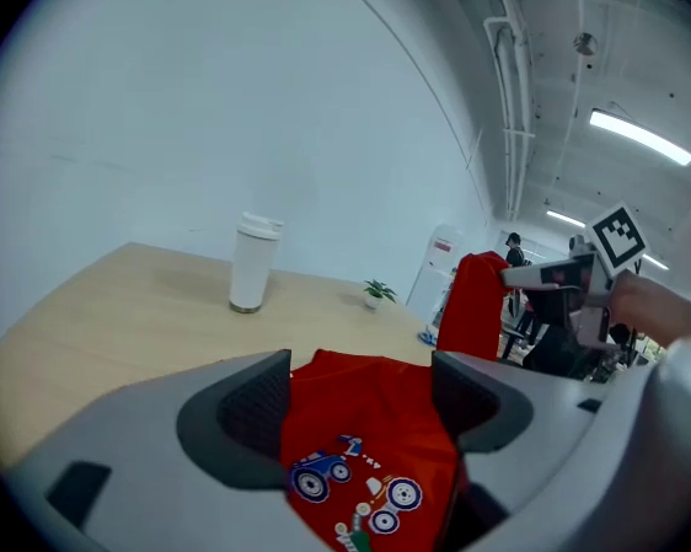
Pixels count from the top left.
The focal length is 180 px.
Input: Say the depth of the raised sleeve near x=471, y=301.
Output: ~221 millimetres.
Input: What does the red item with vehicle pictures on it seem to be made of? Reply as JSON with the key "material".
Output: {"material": "fabric"}
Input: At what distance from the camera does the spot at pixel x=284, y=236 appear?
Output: ~771 millimetres.
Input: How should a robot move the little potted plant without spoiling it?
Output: Grip it gently by the pot rather than the leaves, and keep it level.
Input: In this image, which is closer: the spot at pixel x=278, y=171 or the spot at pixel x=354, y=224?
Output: The spot at pixel x=278, y=171.
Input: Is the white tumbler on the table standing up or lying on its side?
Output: Standing upright
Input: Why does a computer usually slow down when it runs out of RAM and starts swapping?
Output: It has to move data to and from the disk or SSD, which is much slower than RAM.
